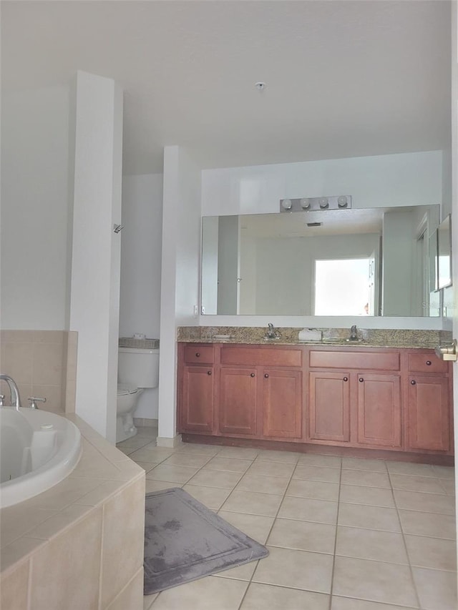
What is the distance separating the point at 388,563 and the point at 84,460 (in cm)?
124

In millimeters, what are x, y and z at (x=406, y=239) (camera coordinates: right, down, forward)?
(1453, -538, 3508)

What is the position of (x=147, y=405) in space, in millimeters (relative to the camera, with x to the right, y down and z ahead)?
(-739, 918, 3904)

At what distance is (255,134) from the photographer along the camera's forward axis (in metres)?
3.14

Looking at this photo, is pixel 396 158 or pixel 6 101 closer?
pixel 6 101

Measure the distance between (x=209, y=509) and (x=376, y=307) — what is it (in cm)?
214

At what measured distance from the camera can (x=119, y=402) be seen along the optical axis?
3.19 metres

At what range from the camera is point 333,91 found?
8.39 feet

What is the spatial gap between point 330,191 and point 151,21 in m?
2.09

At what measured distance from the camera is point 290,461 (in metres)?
2.96

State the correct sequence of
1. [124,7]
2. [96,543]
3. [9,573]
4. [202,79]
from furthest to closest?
[202,79], [124,7], [96,543], [9,573]

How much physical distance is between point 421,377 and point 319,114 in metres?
1.90

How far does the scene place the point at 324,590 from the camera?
1509 mm

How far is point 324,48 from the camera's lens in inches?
85.4

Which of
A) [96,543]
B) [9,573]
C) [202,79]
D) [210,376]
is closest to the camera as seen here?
[9,573]

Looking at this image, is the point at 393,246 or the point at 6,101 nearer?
the point at 6,101

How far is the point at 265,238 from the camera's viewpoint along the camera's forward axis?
3.83 meters

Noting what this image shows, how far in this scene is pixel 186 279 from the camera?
141 inches

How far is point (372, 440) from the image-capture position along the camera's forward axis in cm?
300

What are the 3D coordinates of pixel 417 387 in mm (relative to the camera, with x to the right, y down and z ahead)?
(1297, 571, 2953)

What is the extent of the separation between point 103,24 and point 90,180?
2.53ft

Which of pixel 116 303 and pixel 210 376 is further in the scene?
pixel 210 376

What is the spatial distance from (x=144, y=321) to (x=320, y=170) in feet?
6.80
